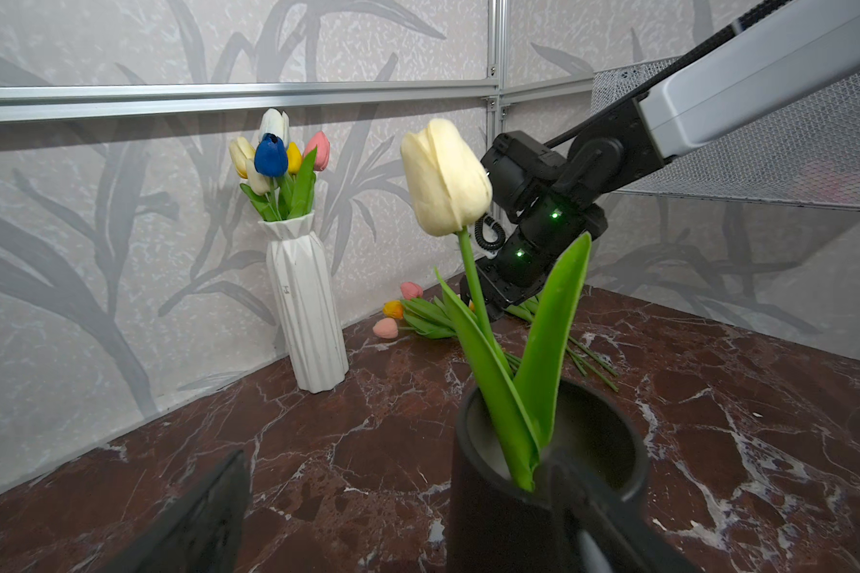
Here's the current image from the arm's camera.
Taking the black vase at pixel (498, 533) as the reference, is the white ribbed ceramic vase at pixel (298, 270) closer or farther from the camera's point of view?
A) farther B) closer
A
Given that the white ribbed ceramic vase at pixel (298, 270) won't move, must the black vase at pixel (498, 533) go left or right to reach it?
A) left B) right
A
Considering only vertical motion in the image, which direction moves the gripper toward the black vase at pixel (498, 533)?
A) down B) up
A
